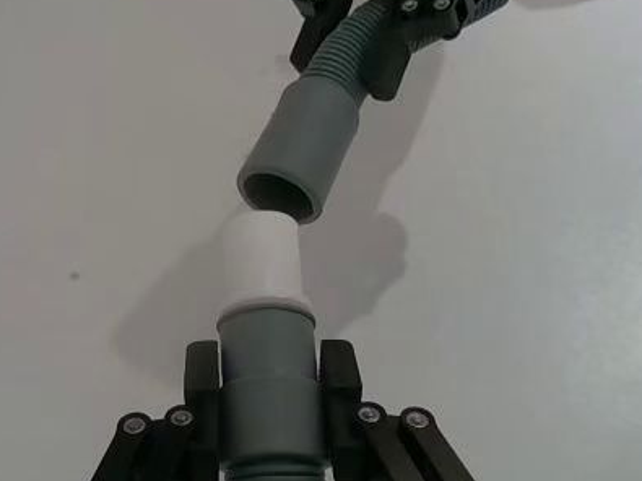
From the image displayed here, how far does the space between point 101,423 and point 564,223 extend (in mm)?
237

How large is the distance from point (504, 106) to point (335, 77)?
0.678 ft

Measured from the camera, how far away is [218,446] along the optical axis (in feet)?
0.454

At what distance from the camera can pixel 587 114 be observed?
37.6 cm

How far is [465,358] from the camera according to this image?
0.920 feet

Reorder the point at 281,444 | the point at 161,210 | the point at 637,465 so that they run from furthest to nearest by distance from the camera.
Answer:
the point at 161,210
the point at 637,465
the point at 281,444

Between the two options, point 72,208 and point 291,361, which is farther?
point 72,208

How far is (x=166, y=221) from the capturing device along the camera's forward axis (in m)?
0.335

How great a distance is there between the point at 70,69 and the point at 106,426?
269mm

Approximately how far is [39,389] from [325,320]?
133mm

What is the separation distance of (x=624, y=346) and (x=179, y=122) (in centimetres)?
26.5

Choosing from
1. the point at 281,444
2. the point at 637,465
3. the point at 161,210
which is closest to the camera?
the point at 281,444

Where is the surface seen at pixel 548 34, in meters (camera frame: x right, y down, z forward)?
(0.139, -0.126, 0.423)

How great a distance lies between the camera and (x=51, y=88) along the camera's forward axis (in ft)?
1.352

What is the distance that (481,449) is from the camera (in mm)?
254

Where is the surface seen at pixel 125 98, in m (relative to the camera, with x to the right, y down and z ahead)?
(-0.124, -0.091, 0.404)

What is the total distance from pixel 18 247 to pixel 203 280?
10.5cm

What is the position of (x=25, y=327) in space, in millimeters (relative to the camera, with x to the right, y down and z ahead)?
(-142, 41, 291)

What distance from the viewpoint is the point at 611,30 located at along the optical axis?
1.383ft

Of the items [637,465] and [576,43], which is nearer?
[637,465]

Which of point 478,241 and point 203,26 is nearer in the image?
point 478,241

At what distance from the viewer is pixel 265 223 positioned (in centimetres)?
17.3

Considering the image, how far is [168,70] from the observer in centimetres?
42.1
